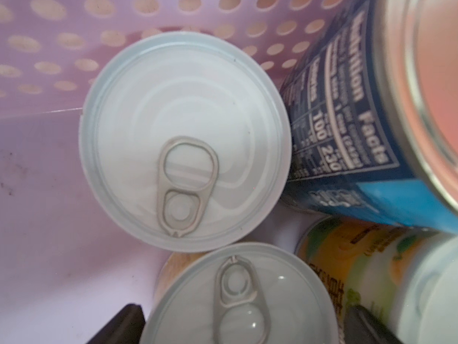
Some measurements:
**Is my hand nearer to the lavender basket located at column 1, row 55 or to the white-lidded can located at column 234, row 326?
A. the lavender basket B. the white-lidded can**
B

